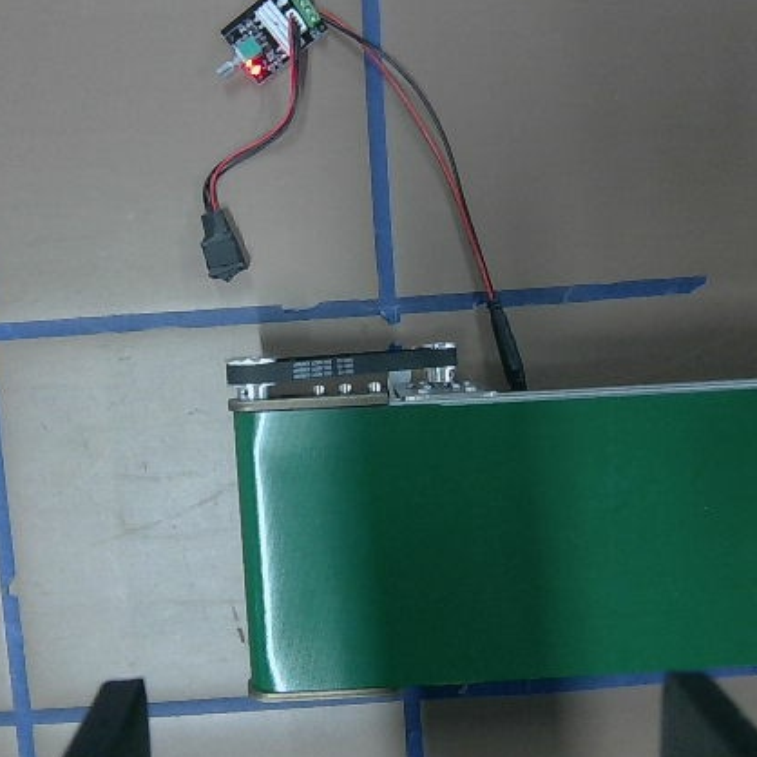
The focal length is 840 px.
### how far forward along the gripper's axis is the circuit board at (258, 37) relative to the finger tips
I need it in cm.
About 33.3 cm.

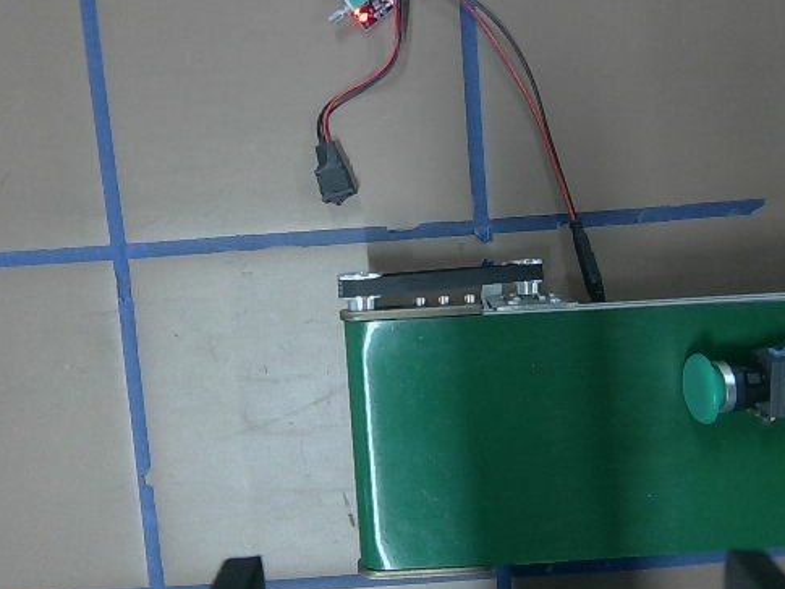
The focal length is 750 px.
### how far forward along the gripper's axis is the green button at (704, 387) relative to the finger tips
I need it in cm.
About 25.4 cm.

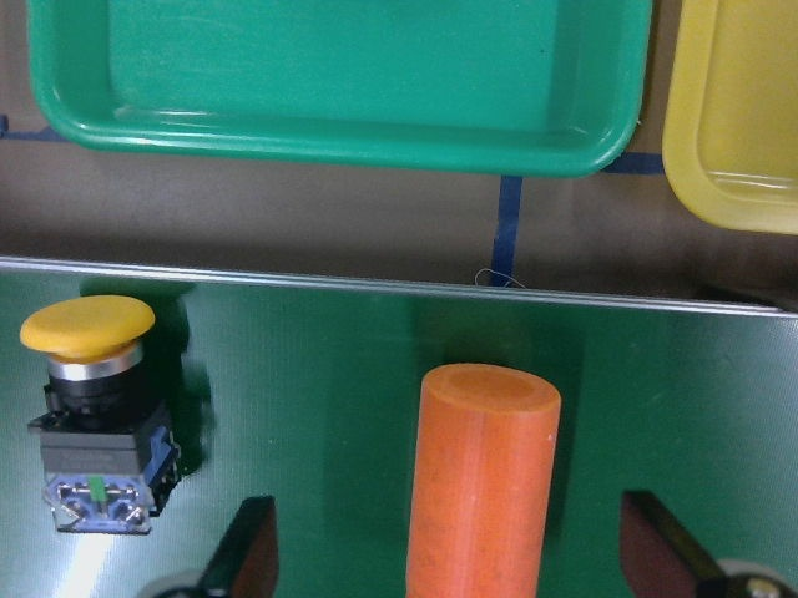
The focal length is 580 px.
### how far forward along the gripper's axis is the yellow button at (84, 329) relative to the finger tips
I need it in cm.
About 2.7 cm.

